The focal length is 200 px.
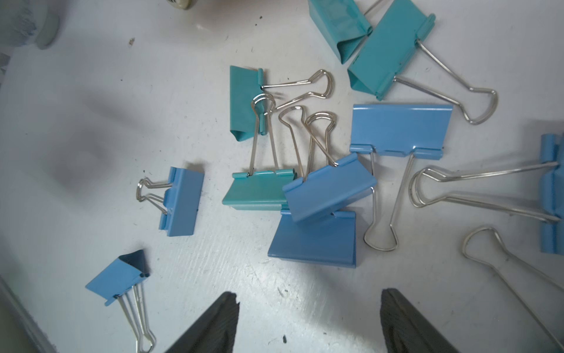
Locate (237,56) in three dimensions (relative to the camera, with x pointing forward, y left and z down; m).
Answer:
(0.164, 0.047, -0.099)

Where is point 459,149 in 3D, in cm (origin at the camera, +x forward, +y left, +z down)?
(10.6, -8.9, -1.7)

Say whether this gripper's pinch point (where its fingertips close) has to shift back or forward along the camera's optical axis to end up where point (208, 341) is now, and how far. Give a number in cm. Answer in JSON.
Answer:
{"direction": "back", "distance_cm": 2.9}

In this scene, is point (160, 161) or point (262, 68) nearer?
point (262, 68)

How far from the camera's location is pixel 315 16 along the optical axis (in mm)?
137

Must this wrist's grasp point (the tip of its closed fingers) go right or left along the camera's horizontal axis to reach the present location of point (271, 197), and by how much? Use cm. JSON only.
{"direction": "left", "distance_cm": 1.9}

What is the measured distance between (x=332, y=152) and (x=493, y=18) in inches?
4.32

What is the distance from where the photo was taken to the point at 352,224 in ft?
0.363

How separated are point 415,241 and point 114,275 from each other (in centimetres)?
22.8

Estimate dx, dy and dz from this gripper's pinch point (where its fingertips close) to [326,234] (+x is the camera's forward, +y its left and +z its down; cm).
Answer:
(1.7, -1.3, -2.4)

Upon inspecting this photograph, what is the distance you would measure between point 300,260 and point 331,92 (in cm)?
10.3

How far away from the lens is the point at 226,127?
0.159 meters

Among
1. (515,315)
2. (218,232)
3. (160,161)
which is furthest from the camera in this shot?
(160,161)

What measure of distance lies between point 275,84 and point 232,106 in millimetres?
36

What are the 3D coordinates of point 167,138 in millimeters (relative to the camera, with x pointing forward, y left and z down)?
(180, 116, -39)

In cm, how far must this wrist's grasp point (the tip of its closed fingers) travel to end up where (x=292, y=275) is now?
3.5

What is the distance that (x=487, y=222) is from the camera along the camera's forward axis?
0.099 meters

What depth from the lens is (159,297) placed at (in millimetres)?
163

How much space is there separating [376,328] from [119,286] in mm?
202

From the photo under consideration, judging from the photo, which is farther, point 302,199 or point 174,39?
point 174,39

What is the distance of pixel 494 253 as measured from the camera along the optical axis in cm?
9.7

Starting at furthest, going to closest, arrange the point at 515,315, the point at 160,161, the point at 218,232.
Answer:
the point at 160,161, the point at 218,232, the point at 515,315

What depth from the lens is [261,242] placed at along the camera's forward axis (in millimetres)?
138

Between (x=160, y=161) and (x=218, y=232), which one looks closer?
(x=218, y=232)

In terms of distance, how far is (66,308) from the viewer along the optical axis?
19.9 centimetres

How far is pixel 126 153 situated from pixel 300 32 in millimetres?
195

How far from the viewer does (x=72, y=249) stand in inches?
8.12
